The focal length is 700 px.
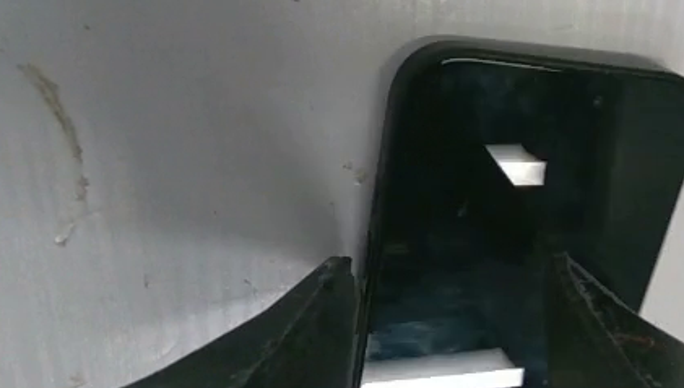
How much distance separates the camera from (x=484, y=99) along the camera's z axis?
138mm

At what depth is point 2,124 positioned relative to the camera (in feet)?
0.42

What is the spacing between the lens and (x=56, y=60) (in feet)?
0.41

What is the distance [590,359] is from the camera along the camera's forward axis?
9.7cm

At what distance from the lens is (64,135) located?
13.2 cm

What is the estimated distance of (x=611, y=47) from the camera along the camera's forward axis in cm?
14.6

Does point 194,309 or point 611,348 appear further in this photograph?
point 194,309

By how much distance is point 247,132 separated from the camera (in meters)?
0.14

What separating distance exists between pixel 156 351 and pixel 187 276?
0.063 feet

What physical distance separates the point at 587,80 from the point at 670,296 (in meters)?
0.08

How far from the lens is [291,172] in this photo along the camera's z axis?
0.472 ft

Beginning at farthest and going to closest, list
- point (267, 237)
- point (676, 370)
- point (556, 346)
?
point (267, 237), point (556, 346), point (676, 370)

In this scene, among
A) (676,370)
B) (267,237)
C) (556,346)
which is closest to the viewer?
(676,370)

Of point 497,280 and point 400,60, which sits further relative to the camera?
point 497,280

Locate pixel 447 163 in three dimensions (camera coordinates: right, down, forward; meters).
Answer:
(0.021, -0.007, 0.143)

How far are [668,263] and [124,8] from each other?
0.474 ft

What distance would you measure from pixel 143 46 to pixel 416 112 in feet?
0.17

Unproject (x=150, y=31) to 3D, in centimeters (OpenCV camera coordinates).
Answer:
(-3.3, -2.8, 12.6)

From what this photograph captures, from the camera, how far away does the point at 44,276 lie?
143 millimetres

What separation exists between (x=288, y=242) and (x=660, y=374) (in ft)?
0.29

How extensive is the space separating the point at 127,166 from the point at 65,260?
0.075ft

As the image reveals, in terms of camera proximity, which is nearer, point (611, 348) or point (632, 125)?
point (611, 348)

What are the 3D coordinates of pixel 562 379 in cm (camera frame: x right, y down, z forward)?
(3.9, 3.3, 12.2)
